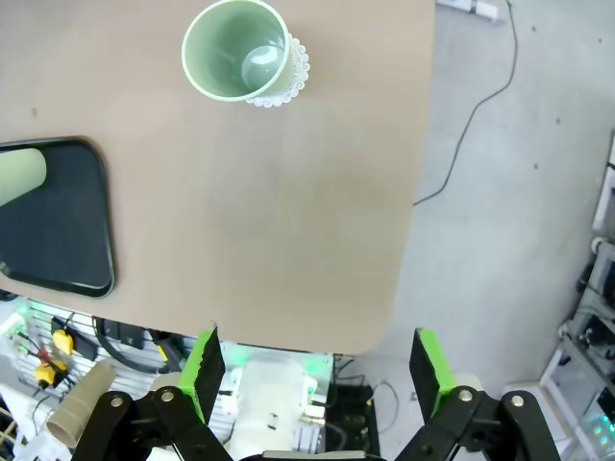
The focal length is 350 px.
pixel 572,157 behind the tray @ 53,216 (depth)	27.9 inches
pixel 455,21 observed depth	41.2 inches
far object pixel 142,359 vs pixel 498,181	pixel 498,181
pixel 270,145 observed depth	16.6 inches
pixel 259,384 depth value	25.6 inches
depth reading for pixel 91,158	16.9 inches
